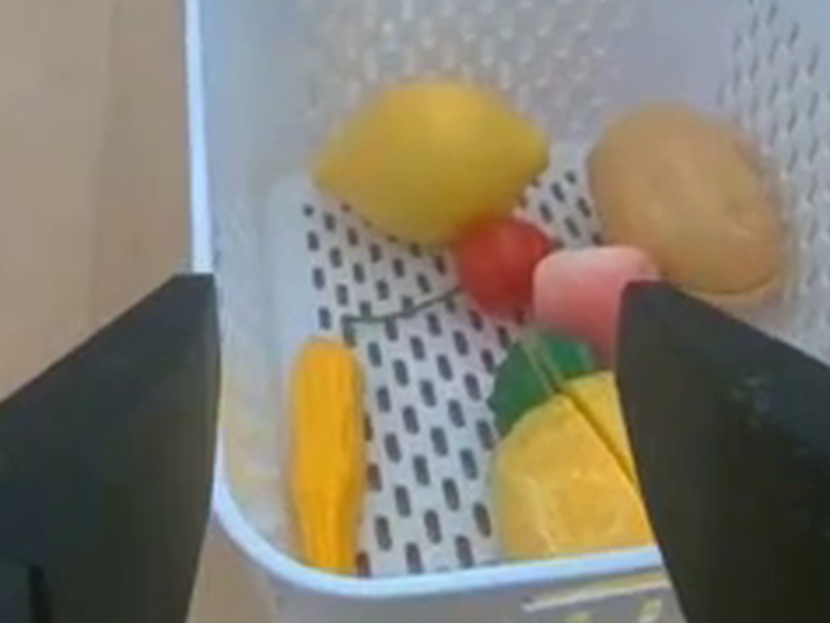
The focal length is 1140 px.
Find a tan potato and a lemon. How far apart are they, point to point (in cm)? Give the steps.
Tan potato: at (688, 197), depth ≈ 28.2 cm
Lemon: at (429, 159), depth ≈ 29.9 cm
Offset across the image ≈ 6.4 cm
Depth offset = 29.9 - 28.2 = 1.7 cm
Straight-line distance = sqrt(offset across the image^2 + depth offset^2) = sqrt(6.4^2 + 1.7^2) = 6.6 cm
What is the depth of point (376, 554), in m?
0.247
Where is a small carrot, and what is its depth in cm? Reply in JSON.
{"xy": [323, 449], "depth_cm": 25.9}
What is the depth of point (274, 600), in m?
0.170
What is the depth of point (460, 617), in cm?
16.2
